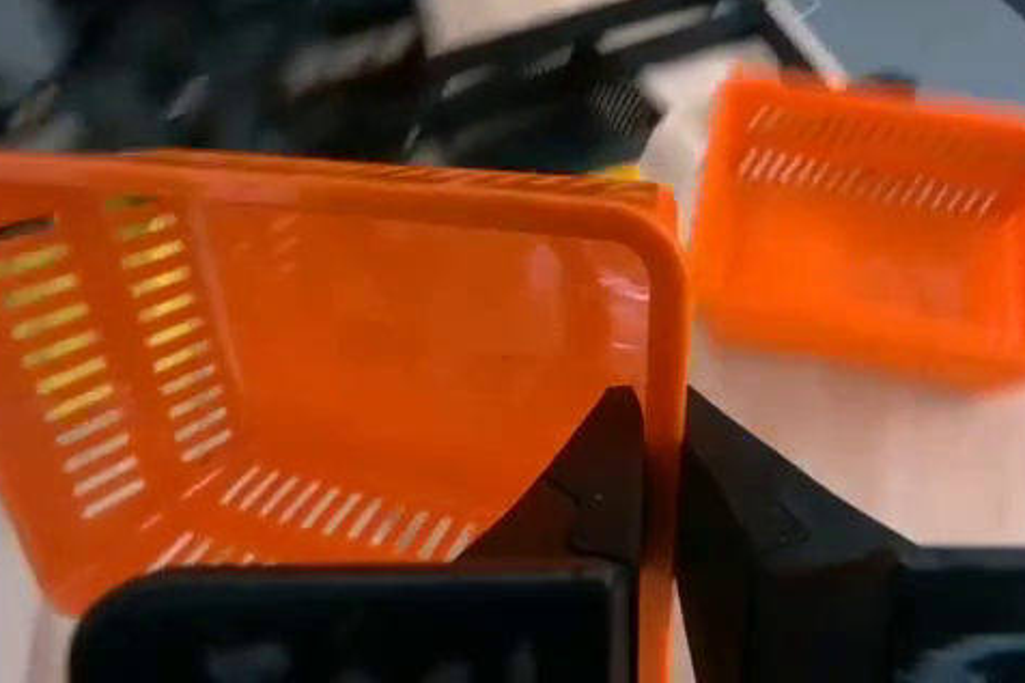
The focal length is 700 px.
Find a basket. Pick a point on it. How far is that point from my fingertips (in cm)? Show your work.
Where the fingertips would meet: at (659, 419), depth ≈ 10.9 cm
Basket: at (899, 248), depth ≈ 33.3 cm
Forward = object depth − fingertip depth = 33.3 − 10.9 = 22.4 cm
Right of the fingertips ≈ 13.6 cm
Down from the fingertips ≈ -4.3 cm
Straight-line distance = √(forward² + right² + down²) = √(22.4² + 13.6² + (-4.3)²) = 26.6 cm
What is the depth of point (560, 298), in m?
0.153
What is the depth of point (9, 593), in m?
0.415
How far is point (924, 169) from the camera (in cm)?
32.1
